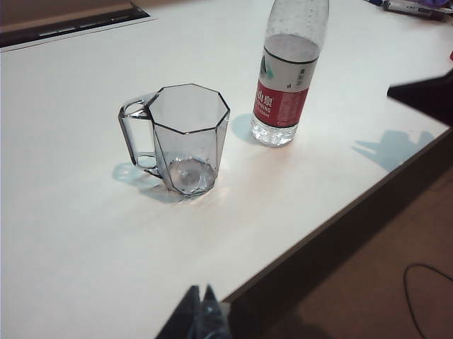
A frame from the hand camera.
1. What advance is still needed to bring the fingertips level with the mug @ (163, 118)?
256 mm along the approach axis.
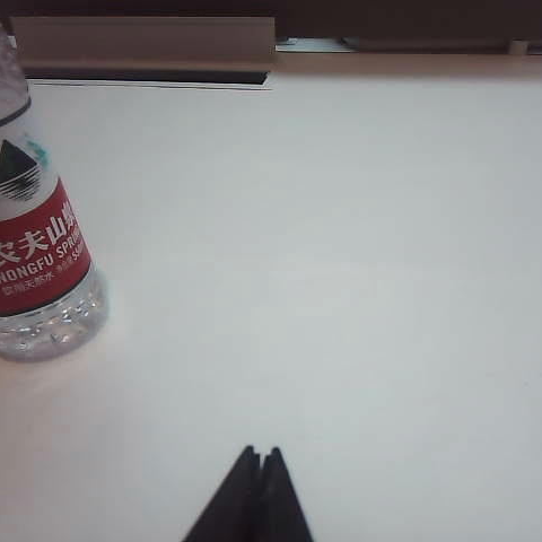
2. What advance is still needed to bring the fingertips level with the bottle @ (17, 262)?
139 mm along the approach axis.
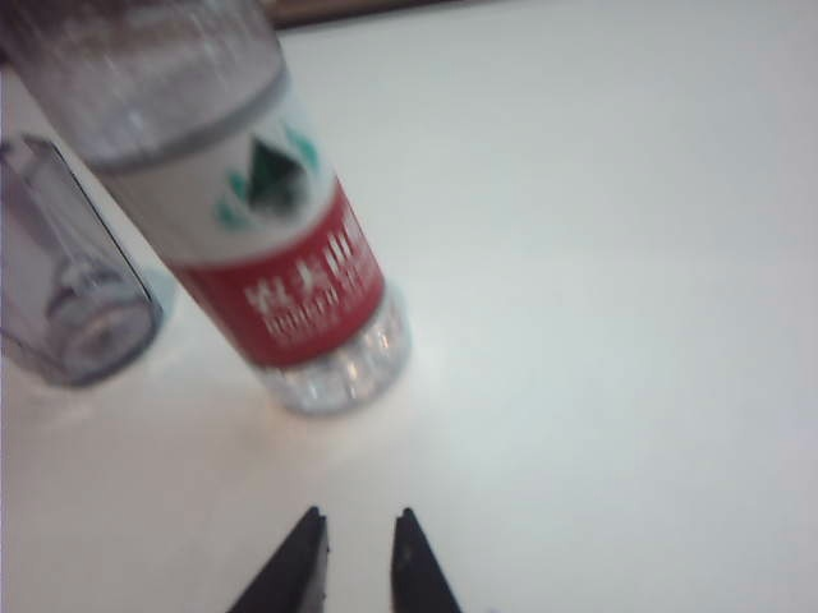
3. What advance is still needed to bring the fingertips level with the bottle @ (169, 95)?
81 mm along the approach axis.
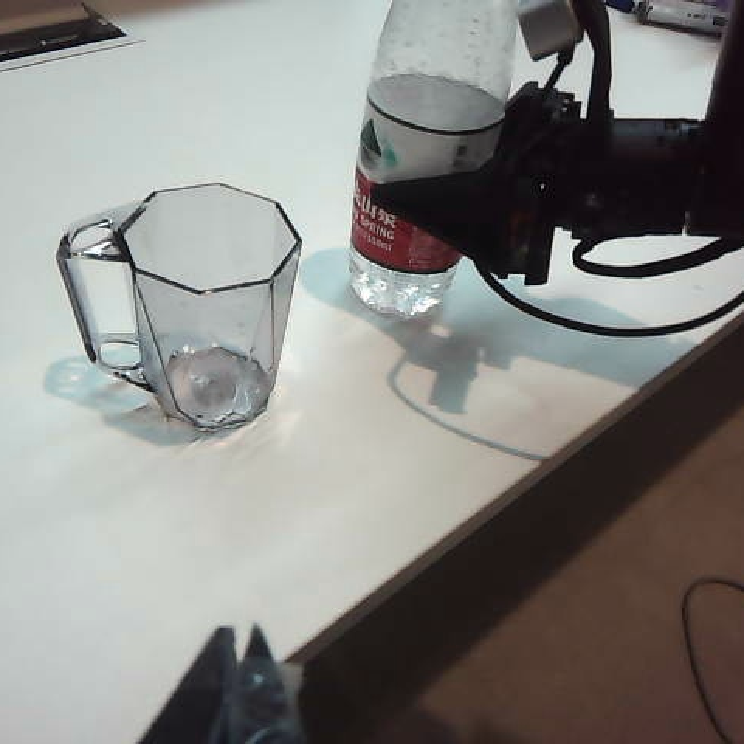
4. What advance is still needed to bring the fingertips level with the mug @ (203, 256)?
274 mm along the approach axis.
